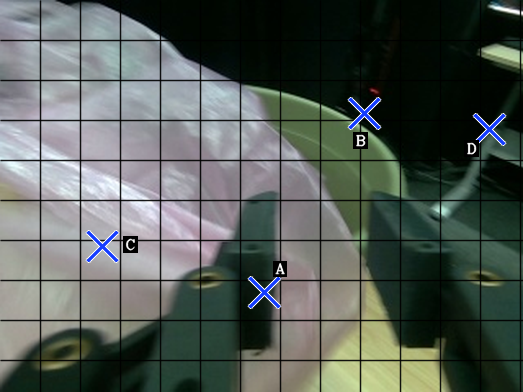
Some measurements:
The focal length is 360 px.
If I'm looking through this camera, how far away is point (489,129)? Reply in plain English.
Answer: Close to 5.3ft.
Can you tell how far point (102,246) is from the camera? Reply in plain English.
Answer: Maybe 0.5ft.
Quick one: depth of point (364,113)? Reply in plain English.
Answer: 6.6ft, roughly.
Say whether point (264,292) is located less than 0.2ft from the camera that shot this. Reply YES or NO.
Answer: NO
